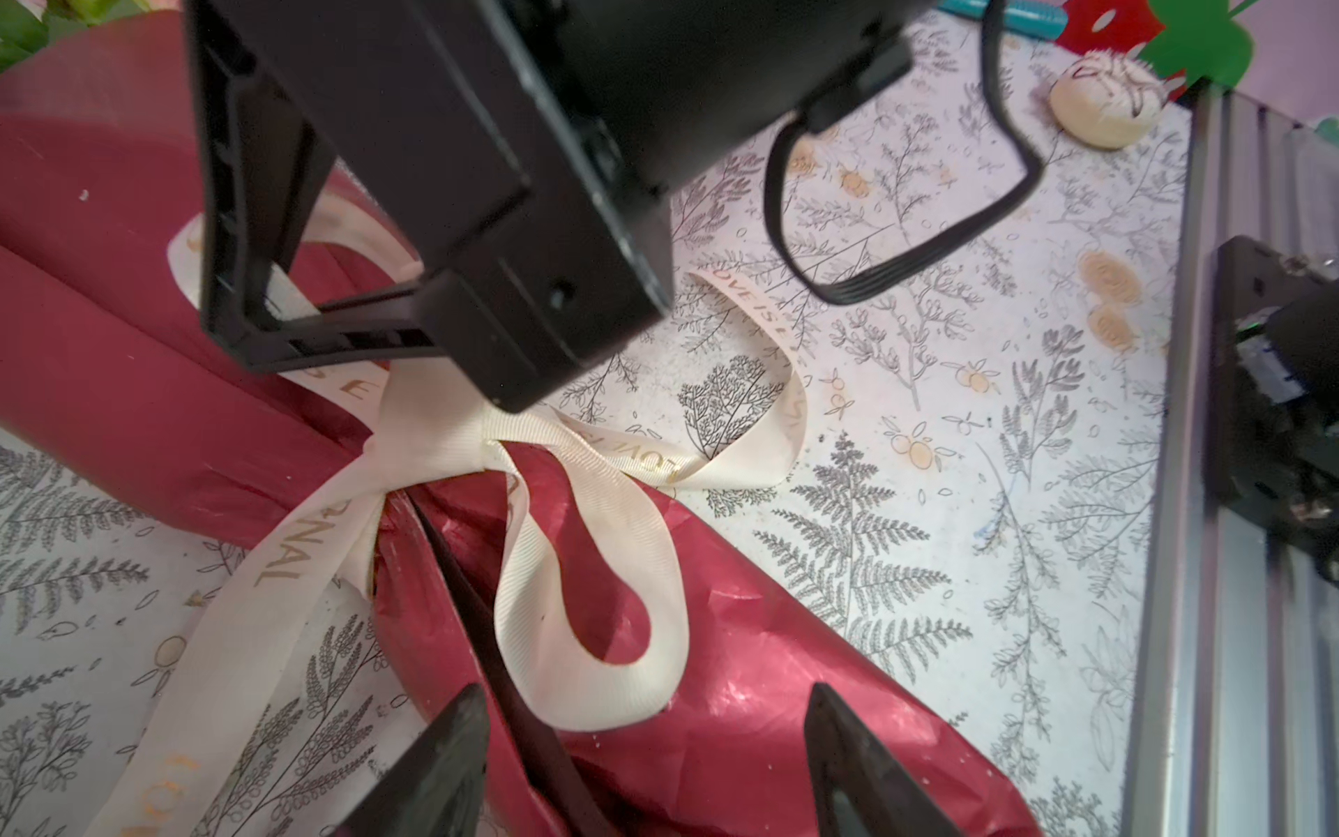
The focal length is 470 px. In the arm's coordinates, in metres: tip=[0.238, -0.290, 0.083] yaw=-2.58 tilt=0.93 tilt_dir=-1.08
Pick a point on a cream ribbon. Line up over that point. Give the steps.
Cream ribbon: pixel (192, 748)
Where the gripper would land: (626, 700)
Error right in the picture: about -0.132 m
Error up in the picture: about -0.010 m
Picture right, in the arm's axes = (cos(yaw), sin(yaw)) = (cos(-2.58), sin(-2.58)) = (-0.846, -0.533)
Picture up, in the arm's axes = (-sin(yaw), cos(yaw)) = (0.533, -0.846)
Move = error right * picture right + error up * picture up = -0.132 * (-0.846, -0.533) + (-0.010) * (0.533, -0.846) = (0.106, 0.079) m
Goal = tip + move = (0.238, -0.290) + (0.106, 0.079) = (0.344, -0.211) m
Distance to move = sqrt(0.106^2 + 0.079^2) = 0.132 m
Already lined up (within 0.02 m)? 0.132 >= 0.02, so no
